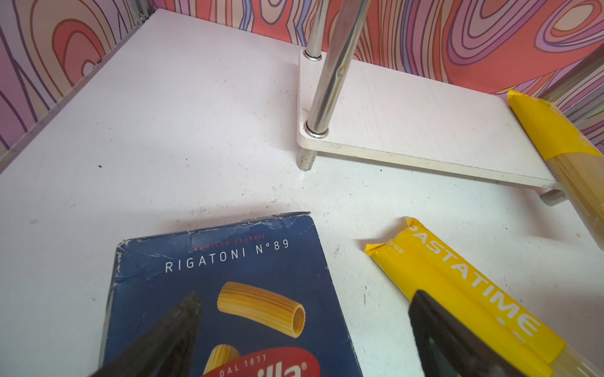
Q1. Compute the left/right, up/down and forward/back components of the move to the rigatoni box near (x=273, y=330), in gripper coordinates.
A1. Left by 0.019 meters, down by 0.055 meters and forward by 0.023 meters

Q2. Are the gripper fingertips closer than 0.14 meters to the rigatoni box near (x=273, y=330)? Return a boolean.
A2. True

